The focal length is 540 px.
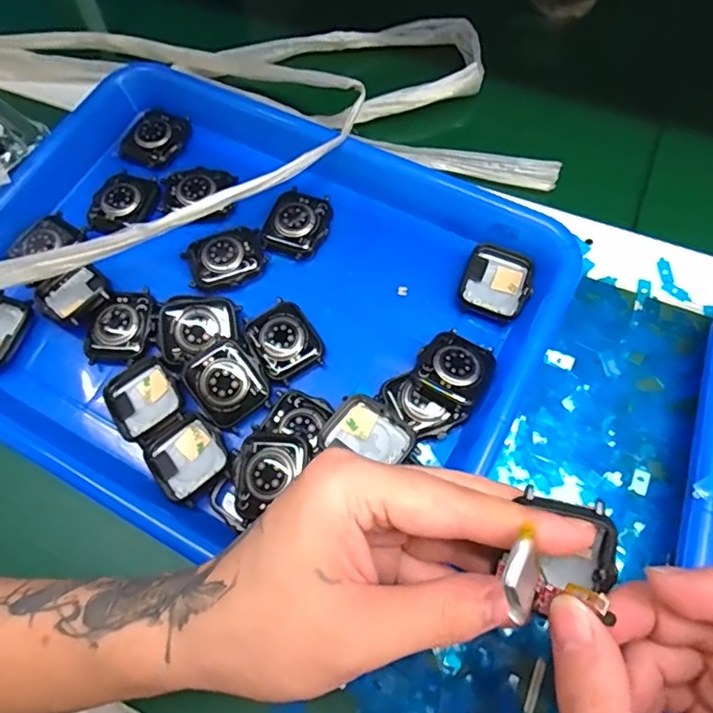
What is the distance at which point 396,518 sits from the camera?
0.577 feet

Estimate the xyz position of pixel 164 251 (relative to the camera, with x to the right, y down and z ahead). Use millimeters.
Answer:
(-115, -63, 327)

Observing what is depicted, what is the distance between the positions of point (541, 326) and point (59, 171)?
0.32 meters

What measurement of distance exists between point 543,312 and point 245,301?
169mm

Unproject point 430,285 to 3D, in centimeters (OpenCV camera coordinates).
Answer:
(4.4, -4.2, 32.2)

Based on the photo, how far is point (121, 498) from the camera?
0.913 feet

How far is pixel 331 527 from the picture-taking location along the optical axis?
6.84 inches

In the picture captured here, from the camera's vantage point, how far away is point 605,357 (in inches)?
12.05

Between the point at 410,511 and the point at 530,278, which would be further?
the point at 530,278

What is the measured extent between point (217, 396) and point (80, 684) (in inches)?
5.37

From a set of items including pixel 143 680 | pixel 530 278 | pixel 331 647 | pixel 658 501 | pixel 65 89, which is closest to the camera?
pixel 331 647

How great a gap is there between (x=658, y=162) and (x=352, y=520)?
499 millimetres

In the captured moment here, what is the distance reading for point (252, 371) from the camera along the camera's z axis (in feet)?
0.97

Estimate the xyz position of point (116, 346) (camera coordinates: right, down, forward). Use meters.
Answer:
(-0.136, -0.006, 0.308)

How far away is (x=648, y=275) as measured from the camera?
323 millimetres

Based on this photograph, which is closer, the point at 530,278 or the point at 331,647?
the point at 331,647

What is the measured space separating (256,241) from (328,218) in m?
0.05

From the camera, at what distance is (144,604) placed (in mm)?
191

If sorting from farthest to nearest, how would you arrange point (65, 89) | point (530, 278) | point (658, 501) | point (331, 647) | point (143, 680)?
1. point (65, 89)
2. point (530, 278)
3. point (658, 501)
4. point (143, 680)
5. point (331, 647)

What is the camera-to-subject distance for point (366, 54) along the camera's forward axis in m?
0.41

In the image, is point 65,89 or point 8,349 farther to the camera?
point 65,89

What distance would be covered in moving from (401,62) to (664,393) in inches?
11.89

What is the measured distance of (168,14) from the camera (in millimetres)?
974
